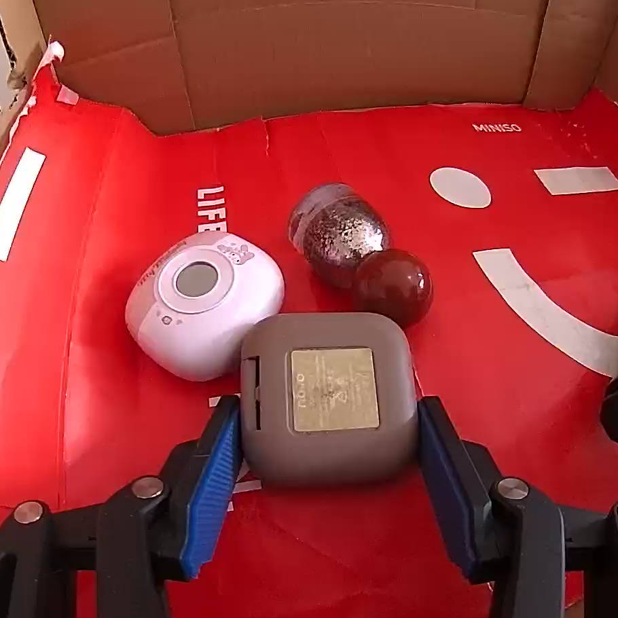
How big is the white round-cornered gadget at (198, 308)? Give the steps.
Actual size ~ 5.0 cm
Edge pixels: (158, 365), (248, 241)
Size in the image = sqrt((248 - 158)**2 + (365 - 241)**2) = 153 px
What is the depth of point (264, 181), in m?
0.191
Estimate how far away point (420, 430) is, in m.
0.108
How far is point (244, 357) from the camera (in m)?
0.117
